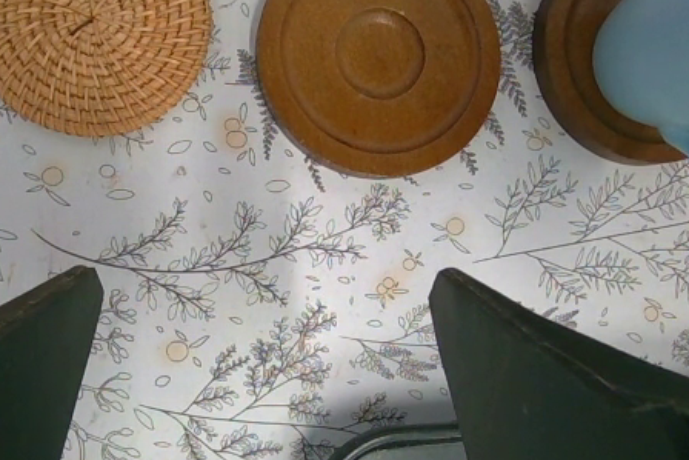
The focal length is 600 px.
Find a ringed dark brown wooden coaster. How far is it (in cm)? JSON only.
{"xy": [379, 54], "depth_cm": 26.3}
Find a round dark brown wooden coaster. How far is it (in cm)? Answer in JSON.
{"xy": [583, 59], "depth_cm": 27.3}
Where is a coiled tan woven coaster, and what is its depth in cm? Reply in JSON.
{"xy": [88, 20], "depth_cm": 24.5}
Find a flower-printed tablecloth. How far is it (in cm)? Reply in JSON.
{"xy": [245, 242], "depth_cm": 25.7}
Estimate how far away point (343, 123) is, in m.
0.26
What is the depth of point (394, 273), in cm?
26.6
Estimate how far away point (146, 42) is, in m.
0.25
